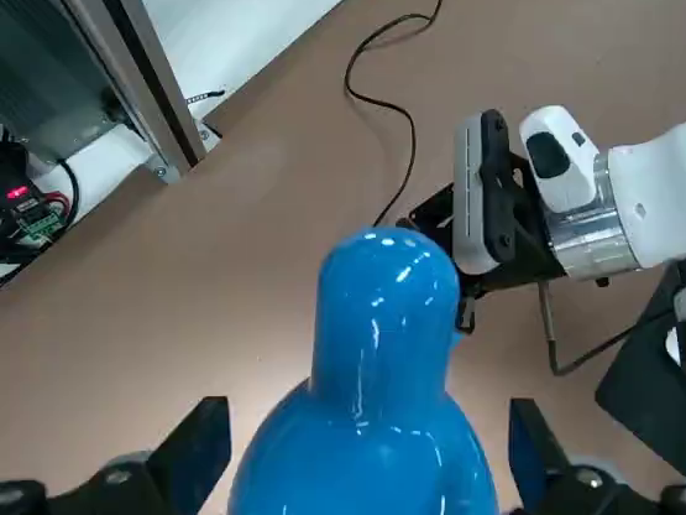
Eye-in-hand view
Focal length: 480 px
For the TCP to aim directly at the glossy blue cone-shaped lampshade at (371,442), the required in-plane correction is 0.00 m left and 0.02 m down.
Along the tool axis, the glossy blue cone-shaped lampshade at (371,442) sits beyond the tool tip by 0.01 m.
